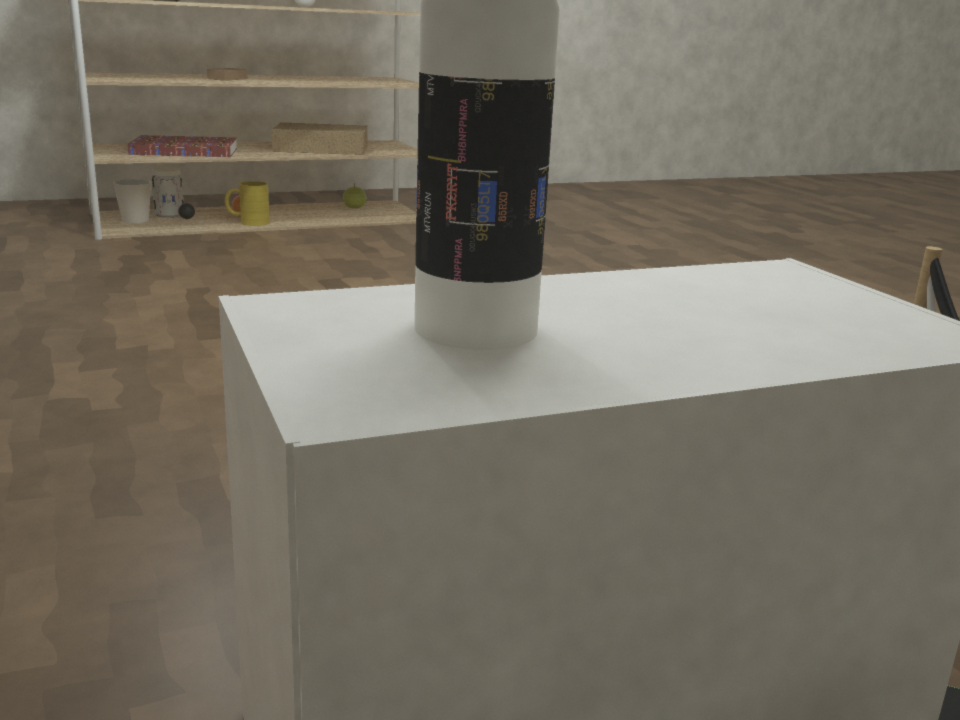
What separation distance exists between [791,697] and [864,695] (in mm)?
67

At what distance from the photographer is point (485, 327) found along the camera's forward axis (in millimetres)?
532

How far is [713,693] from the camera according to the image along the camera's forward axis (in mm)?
570

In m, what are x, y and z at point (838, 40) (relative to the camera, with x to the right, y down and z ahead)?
(1.302, -1.160, 3.371)

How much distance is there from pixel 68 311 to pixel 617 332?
1.333m

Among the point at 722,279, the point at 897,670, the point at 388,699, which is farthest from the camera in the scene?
the point at 722,279

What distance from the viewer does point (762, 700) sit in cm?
59.1

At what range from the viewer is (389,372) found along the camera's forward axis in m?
0.496

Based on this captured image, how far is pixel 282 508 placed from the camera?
17.16 inches

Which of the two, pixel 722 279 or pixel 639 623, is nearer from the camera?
pixel 639 623

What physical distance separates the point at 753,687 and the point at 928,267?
0.767 meters

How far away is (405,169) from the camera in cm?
288.2

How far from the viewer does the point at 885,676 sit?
63.1 cm

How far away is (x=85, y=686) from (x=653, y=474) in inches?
20.73

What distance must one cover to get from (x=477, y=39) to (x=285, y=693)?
1.162 feet

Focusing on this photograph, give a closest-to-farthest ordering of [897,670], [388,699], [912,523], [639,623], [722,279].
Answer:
[388,699] < [639,623] < [912,523] < [897,670] < [722,279]

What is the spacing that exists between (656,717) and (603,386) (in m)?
0.216

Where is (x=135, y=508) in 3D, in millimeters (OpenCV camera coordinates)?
(-377, 162, 1015)

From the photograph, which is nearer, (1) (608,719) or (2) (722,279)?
(1) (608,719)

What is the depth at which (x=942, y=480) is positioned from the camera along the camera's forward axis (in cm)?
58.3

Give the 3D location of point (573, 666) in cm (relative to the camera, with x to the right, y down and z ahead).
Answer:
(5.2, 17.1, 51.8)

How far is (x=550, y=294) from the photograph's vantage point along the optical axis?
0.649 m
